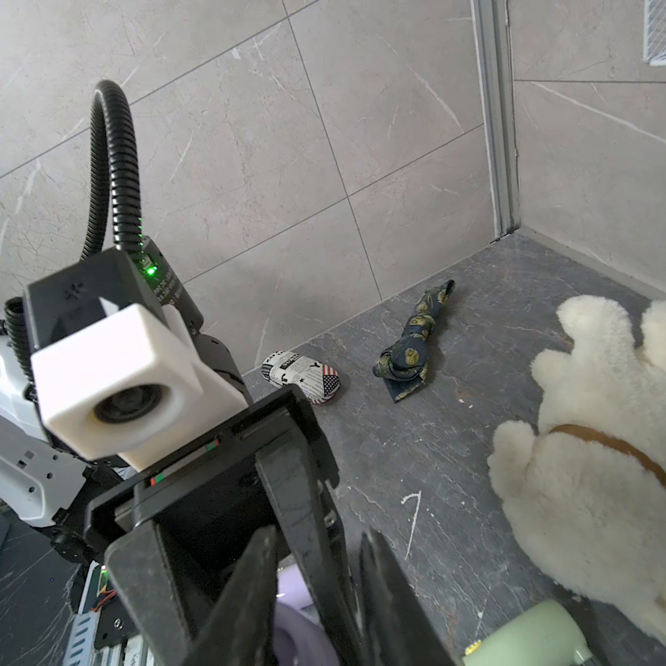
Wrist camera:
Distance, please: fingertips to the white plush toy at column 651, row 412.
Roughly 0.323 m.
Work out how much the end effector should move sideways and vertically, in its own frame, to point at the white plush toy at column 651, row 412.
0.255 m right / 0.094 m down.
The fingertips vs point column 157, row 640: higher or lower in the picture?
Higher.
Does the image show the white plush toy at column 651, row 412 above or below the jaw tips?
Above.
